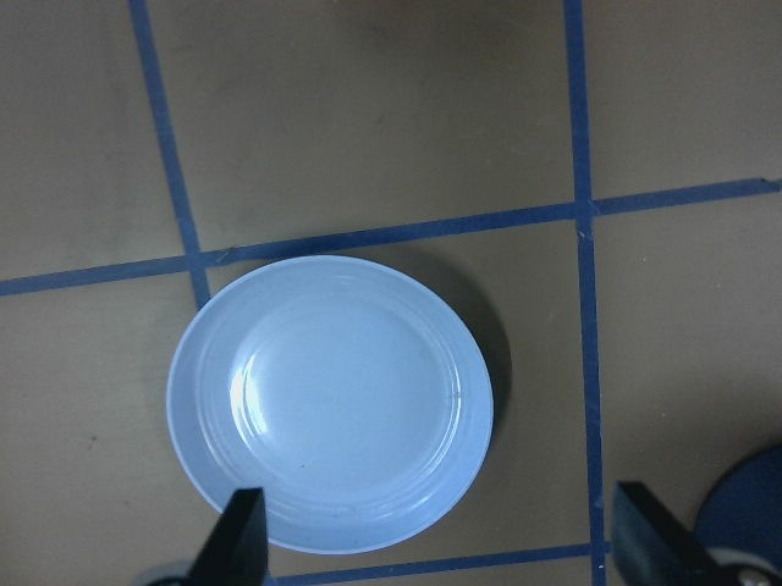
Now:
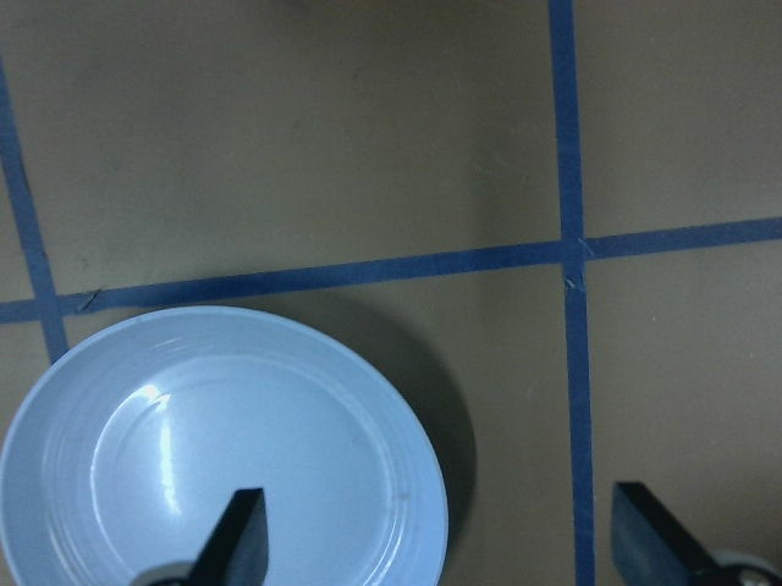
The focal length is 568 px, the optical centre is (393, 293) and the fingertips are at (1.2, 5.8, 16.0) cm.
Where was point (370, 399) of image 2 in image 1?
[435, 322]
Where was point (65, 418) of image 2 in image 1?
[212, 342]
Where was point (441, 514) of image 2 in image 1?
[488, 406]
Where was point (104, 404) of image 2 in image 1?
[238, 333]
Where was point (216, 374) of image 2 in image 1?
[321, 307]
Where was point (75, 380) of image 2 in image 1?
[219, 315]
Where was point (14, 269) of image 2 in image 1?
[169, 233]
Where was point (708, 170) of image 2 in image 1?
[684, 146]
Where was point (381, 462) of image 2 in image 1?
[441, 369]
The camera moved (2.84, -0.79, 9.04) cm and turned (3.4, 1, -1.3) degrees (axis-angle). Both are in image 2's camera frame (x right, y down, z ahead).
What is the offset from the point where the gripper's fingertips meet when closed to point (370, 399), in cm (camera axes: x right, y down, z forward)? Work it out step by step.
In image 1: (435, 322)
Lens distortion: small
With the camera's turn undone = (435, 322) rotated by (-3.4, -1, 1.3) degrees = (424, 357)
Shift in x = 424 - 370 = 54 px
Pixels from centre = 424 - 393 = 31 px
Depth = (focal length × move right - pixels from centre × move ahead) / shift = (568 × 2.84 - 31 × 9.04) / 54 = (1613.12 - 280.24) / 54 = 1332.88 / 54 = 24.7 cm
Right of the camera = (x - centre x) × depth / focal length = (370 - 393) × 24.7 / 568 = -1.0 cm
Down from the camera = (y - centre y) × depth / focal length = (399 - 293) × 24.7 / 568 = 4.6 cm
From the fingertips = (right, down, depth) - fingertips = (-1.0, 4.6, 24.7) - (1.2, 5.8, 16.0) = (-2.2, -1.2, 8.7) cm
Between the fingers? no
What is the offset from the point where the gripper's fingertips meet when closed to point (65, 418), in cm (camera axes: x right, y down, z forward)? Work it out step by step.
In image 1: (212, 342)
Lens distortion: small
With the camera's turn undone = (212, 342) rotated by (-3.4, -1, 1.3) degrees = (198, 372)
Shift in x = 198 - 65 = 133 px
Pixels from centre = 198 - 393 = -195 px
Depth = (focal length × move right - pixels from centre × move ahead) / shift = (568 × 2.84 - (-195) × 9.04) / 133 = (1613.12 - (-1762.8)) / 133 = 3375.92 / 133 = 25.4 cm
Right of the camera = (x - centre x) × depth / focal length = (65 - 393) × 25.4 / 568 = -14.7 cm
Down from the camera = (y - centre y) × depth / focal length = (418 - 293) × 25.4 / 568 = 5.6 cm
From the fingertips = (right, down, depth) - fingertips = (-14.7, 5.6, 25.4) - (1.2, 5.8, 16.0) = (-15.9, -0.2, 9.4) cm
Between the fingers? no
